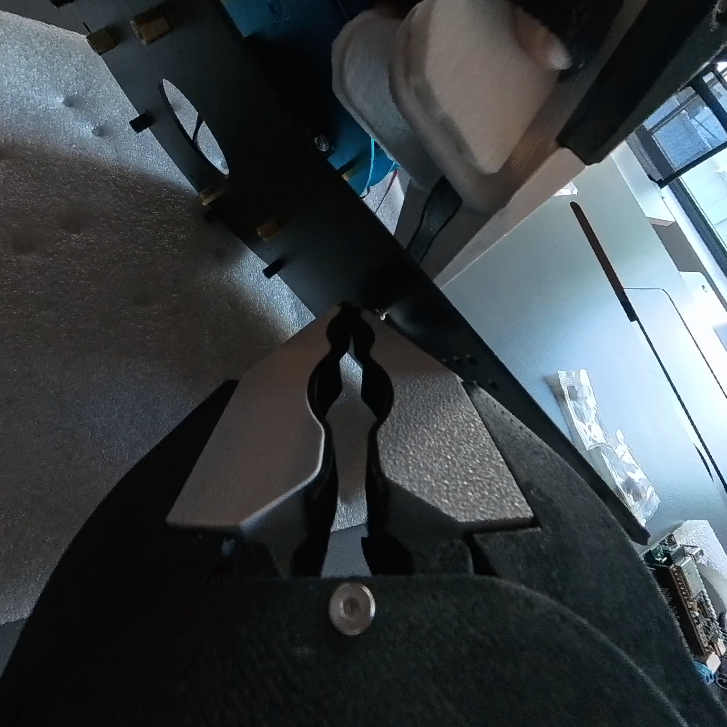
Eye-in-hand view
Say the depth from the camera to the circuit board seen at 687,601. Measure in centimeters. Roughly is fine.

25 centimeters

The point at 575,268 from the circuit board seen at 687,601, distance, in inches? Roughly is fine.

11 inches

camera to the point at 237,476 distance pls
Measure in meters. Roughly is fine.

0.07 meters

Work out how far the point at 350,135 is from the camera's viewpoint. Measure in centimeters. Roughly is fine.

15 centimeters

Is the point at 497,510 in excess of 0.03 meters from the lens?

yes

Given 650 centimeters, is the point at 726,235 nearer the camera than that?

yes

